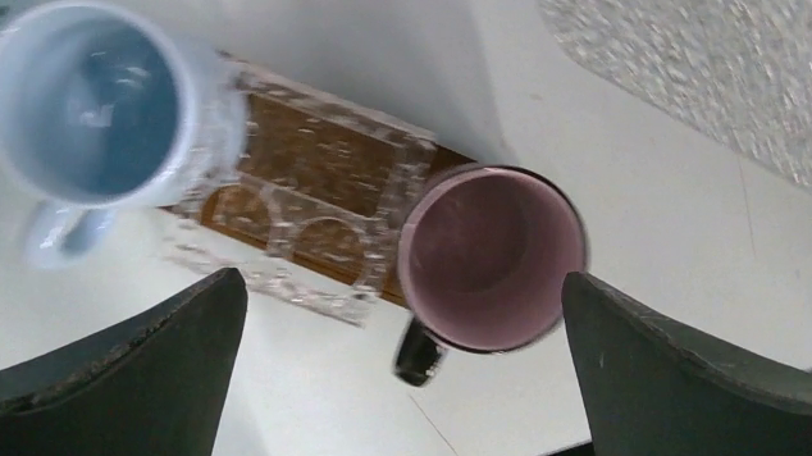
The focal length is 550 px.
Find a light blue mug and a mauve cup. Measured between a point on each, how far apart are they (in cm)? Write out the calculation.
Light blue mug: pixel (108, 100), depth ≈ 31.4 cm
Mauve cup: pixel (493, 233), depth ≈ 33.2 cm
Difference across the image ≈ 23.6 cm
Depth difference = 33.2 − 31.4 = 1.8 cm
Total distance = √(difference across the image² + depth difference²) = √(23.6² + 1.8²) = 23.7 cm
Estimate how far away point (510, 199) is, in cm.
31.8
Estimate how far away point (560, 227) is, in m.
0.271
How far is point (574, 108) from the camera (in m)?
0.363
